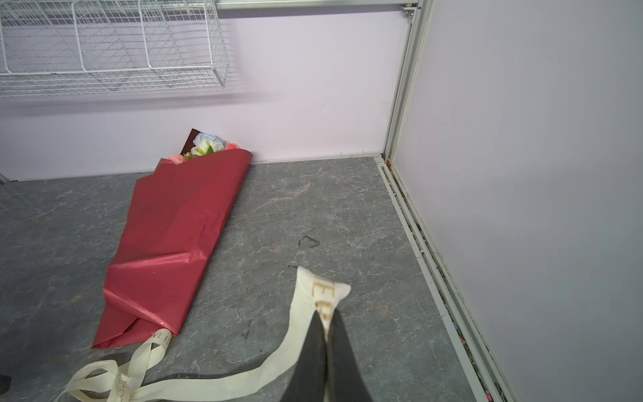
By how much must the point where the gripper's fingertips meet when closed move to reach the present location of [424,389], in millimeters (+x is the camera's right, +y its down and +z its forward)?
(153, 230, 250)

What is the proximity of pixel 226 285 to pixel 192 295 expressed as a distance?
6.0 centimetres

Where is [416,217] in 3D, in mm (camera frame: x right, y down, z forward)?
(254, 63, 626)

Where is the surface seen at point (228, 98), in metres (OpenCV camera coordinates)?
(-0.265, -0.244, 0.623)

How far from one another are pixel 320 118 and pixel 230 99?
0.259 m

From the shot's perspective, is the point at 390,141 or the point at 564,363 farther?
the point at 390,141

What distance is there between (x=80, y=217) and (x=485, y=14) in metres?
0.972

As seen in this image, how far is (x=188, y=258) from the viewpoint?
446 millimetres

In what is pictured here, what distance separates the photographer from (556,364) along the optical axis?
0.315m

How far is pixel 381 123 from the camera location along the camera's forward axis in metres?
0.725

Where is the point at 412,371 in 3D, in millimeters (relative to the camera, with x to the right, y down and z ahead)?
(139, 266, 360)

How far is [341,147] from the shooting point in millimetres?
763

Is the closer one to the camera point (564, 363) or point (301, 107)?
point (564, 363)

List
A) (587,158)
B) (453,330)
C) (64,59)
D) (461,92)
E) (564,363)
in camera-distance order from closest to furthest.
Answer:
(587,158) < (564,363) < (453,330) < (461,92) < (64,59)

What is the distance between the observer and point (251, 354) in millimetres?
373

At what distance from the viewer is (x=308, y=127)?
702 mm

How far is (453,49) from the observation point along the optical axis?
1.511ft

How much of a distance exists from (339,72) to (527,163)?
46.8 centimetres

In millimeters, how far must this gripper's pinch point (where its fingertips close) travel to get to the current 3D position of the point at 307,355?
28

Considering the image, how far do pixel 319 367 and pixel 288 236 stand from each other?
1.568 feet

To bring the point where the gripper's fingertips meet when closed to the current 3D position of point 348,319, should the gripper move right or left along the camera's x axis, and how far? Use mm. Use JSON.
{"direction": "right", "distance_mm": 44}

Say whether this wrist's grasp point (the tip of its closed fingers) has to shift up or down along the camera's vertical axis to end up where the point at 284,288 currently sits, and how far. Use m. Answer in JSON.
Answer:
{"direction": "down", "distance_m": 0.127}

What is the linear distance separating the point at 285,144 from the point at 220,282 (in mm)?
426

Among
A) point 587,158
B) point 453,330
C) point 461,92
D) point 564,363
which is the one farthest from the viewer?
point 461,92

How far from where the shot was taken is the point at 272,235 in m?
0.535

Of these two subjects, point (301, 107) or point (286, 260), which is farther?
point (301, 107)

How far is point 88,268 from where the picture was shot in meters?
0.474
